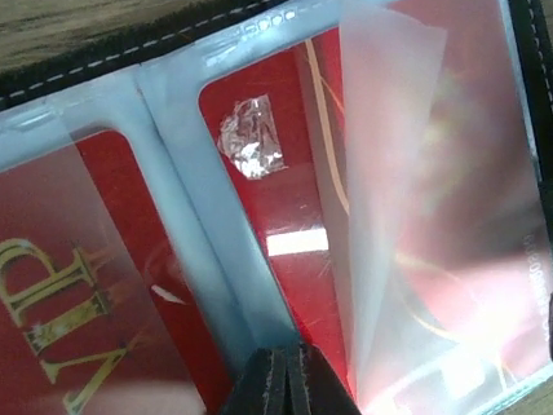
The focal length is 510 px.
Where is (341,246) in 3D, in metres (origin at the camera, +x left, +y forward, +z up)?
(-0.011, 0.087, -0.007)

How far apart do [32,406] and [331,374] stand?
0.044 metres

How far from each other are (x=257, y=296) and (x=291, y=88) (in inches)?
1.35

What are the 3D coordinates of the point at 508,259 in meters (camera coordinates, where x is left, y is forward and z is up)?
(-0.047, 0.101, -0.010)

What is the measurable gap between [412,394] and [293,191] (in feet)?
0.164

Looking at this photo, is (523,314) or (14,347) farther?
(523,314)

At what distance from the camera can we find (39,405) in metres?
0.074

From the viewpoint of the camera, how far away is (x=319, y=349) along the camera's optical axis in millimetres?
91

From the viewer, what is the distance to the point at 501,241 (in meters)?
0.099

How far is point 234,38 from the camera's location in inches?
2.97

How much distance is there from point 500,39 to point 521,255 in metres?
0.043

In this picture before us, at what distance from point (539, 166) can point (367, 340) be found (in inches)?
2.14

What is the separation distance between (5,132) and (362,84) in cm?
5.3

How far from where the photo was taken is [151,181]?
0.247ft

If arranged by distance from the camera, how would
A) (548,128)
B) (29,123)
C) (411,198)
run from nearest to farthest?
(29,123), (411,198), (548,128)

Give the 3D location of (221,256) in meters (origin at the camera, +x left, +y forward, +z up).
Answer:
(0.009, 0.081, -0.008)

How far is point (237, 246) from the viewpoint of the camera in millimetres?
81

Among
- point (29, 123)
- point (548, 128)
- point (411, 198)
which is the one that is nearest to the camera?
point (29, 123)

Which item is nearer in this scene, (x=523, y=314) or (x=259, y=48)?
(x=259, y=48)

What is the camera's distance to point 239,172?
0.259 feet

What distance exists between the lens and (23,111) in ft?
0.226

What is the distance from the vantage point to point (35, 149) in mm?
69
